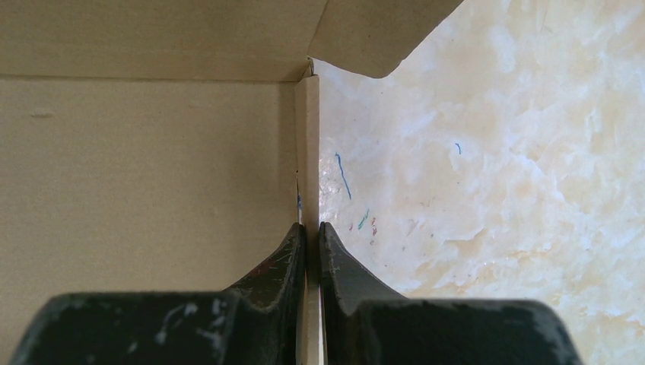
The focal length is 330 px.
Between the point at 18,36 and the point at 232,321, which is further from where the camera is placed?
the point at 18,36

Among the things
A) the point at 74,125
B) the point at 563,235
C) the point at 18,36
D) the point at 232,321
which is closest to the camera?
the point at 232,321

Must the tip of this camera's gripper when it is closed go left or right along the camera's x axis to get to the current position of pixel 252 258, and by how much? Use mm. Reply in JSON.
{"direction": "left", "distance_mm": 30}

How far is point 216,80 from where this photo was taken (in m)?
0.14

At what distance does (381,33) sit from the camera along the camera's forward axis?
10.2cm

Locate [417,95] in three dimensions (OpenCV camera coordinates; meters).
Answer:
(0.048, -0.045, 0.166)

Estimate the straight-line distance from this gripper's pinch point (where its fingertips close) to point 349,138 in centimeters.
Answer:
4.8

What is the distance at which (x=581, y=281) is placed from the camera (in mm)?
218

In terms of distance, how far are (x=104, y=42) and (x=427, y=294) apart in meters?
0.19

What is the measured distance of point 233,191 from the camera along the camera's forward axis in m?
0.15

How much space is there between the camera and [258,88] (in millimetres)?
144

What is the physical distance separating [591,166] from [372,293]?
0.21m

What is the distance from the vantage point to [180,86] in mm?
136

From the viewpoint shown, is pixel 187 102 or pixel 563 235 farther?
pixel 563 235

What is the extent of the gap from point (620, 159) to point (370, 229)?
174mm

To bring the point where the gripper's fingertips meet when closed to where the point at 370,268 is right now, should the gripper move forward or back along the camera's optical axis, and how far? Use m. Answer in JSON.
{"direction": "forward", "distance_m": 0.028}

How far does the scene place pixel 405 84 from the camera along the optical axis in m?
0.16

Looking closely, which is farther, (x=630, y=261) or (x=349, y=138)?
(x=630, y=261)

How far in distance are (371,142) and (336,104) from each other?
0.03m

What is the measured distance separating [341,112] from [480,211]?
0.10m

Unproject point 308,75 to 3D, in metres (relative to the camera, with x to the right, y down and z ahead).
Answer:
(-0.006, -0.045, 0.135)

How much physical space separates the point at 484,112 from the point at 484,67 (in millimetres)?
23

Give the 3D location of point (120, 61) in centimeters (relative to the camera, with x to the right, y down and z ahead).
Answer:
(-7.3, -4.4, 11.7)

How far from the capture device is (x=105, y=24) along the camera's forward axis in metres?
0.09

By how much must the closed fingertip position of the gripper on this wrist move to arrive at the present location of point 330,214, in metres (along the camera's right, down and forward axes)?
(0.008, -0.006, 0.017)

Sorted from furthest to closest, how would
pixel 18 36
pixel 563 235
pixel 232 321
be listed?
pixel 563 235, pixel 18 36, pixel 232 321

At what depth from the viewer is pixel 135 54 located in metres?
0.11
